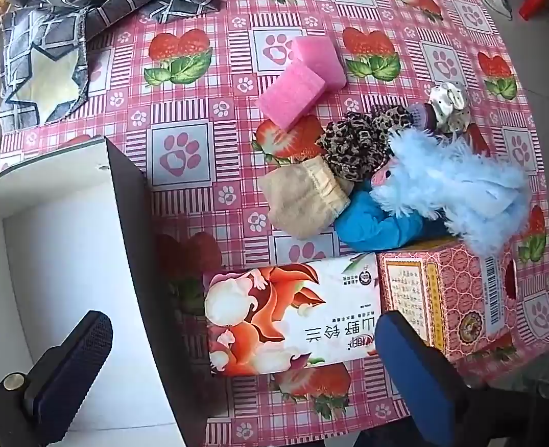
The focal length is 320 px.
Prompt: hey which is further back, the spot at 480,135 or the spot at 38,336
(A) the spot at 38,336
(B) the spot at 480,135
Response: B

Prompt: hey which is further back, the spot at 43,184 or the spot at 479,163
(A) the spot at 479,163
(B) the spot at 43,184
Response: B

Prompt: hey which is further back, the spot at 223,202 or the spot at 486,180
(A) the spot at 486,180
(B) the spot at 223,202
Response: B

